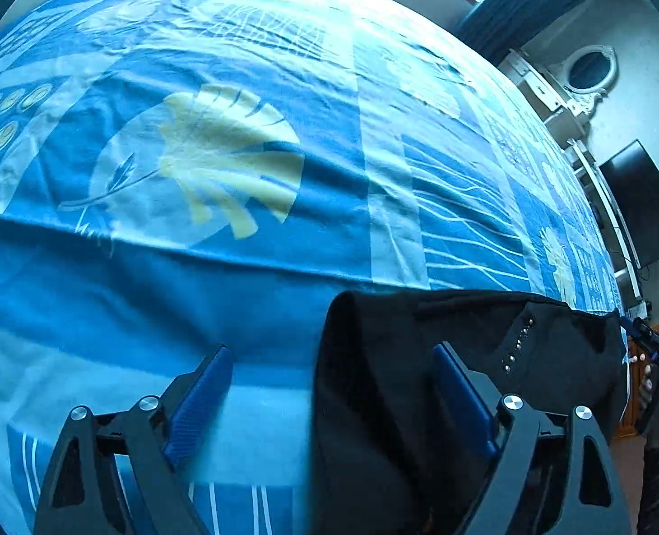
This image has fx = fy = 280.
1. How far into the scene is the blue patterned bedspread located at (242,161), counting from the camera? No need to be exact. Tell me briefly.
The camera sees the blue patterned bedspread located at (242,161) at a depth of 0.14 m.
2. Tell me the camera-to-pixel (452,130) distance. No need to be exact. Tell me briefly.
The depth of pixel (452,130) is 0.28 m.
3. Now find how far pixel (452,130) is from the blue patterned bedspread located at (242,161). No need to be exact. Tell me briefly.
From the blue patterned bedspread located at (242,161) to pixel (452,130) it is 0.26 m.
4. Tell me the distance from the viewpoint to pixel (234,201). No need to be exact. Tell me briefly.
Measured from the camera, pixel (234,201) is 0.13 m away.
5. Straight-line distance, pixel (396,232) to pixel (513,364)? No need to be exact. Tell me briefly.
The distance separating pixel (396,232) and pixel (513,364) is roughly 0.13 m.
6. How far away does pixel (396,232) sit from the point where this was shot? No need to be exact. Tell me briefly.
In this image, the depth of pixel (396,232) is roughly 0.17 m.
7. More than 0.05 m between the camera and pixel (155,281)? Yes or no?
yes
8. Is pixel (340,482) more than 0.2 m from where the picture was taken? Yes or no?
no
